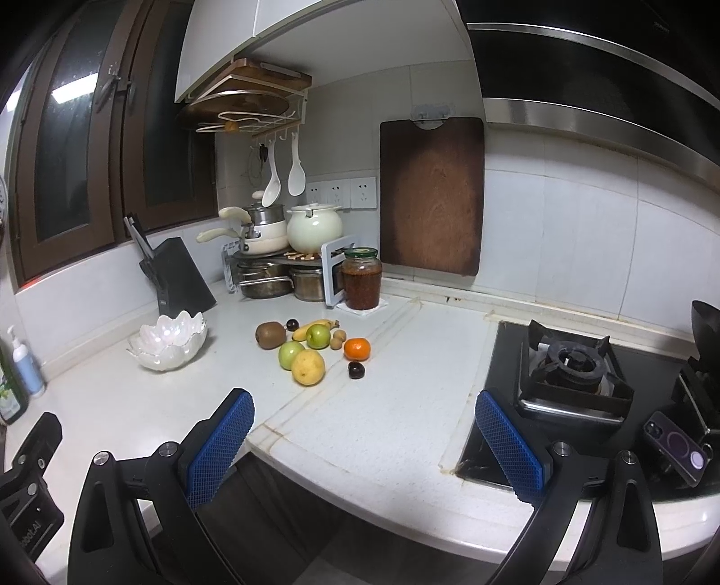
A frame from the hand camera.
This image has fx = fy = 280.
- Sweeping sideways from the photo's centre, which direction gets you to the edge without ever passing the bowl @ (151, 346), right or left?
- right
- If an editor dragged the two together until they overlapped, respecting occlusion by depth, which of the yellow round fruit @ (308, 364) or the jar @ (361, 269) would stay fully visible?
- the yellow round fruit
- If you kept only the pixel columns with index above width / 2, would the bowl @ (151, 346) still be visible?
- no
